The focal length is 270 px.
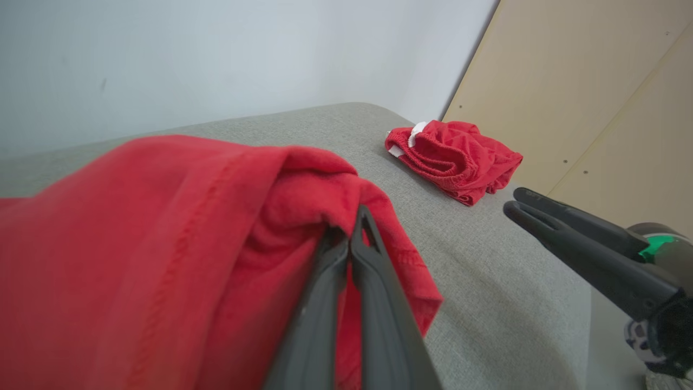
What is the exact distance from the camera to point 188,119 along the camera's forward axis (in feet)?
1.10

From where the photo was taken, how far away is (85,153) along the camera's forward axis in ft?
0.71

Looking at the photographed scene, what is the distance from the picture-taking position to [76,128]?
10.27 inches

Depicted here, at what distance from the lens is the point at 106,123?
28.1cm

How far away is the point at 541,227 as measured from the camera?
0.15 metres
